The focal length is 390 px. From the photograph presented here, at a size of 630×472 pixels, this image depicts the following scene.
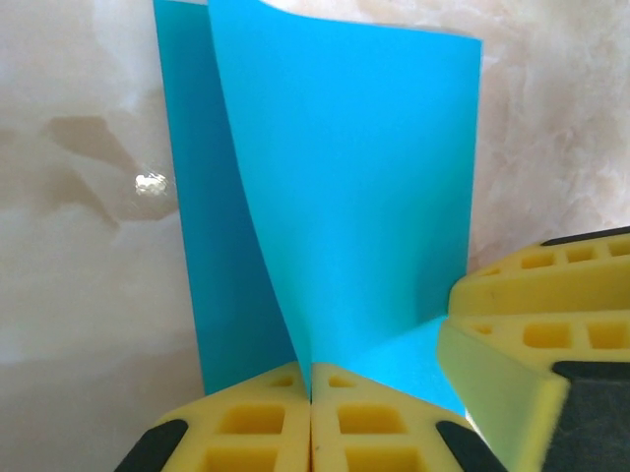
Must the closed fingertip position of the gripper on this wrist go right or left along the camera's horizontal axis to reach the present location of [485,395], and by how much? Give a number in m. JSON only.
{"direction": "right", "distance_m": 0.040}

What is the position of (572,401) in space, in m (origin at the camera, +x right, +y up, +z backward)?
(0.046, -0.028, -0.066)

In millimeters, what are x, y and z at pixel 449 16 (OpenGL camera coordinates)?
(41, 66, -113)

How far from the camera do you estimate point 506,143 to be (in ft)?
0.451

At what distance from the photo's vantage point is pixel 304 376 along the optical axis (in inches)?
3.18

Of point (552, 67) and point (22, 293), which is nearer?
point (22, 293)

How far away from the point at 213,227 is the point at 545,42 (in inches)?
5.55

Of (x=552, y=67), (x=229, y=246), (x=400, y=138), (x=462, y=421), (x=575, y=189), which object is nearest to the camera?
(x=462, y=421)

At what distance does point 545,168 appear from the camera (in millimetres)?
155

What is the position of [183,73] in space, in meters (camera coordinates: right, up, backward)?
(-0.025, 0.033, -0.076)

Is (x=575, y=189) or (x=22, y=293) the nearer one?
(x=22, y=293)

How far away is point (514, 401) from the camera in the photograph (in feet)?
0.251

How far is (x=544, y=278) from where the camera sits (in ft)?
0.345

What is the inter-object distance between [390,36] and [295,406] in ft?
0.303

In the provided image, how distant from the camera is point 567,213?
170 millimetres

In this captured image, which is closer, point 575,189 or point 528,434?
point 528,434

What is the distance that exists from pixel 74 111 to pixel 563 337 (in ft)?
0.356

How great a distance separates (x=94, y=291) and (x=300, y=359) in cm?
4.8

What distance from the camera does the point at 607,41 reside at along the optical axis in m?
0.166

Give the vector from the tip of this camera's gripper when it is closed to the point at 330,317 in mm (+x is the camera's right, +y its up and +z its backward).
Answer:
(5, 13, -11)

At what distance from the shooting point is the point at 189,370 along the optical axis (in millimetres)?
87

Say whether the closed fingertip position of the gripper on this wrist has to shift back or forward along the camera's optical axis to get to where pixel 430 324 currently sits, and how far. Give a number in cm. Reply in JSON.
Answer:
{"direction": "forward", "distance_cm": 3.5}

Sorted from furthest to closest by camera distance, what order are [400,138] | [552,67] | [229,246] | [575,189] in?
[575,189] > [552,67] > [400,138] > [229,246]

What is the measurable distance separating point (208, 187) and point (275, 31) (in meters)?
0.037

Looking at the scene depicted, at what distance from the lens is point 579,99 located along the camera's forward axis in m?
0.161

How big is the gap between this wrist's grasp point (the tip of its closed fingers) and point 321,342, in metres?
0.013

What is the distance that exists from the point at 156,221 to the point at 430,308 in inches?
3.58
